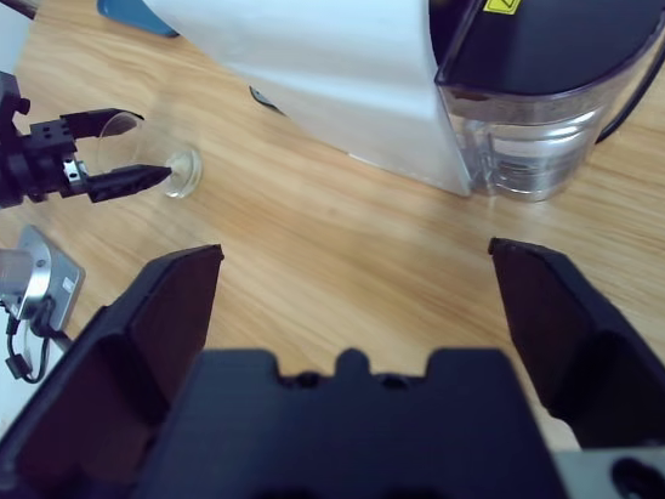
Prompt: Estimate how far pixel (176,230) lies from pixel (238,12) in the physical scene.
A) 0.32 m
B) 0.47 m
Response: A

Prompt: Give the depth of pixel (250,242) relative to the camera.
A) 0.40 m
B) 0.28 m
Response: A

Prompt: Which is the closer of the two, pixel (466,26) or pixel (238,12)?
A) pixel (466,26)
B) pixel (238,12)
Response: A

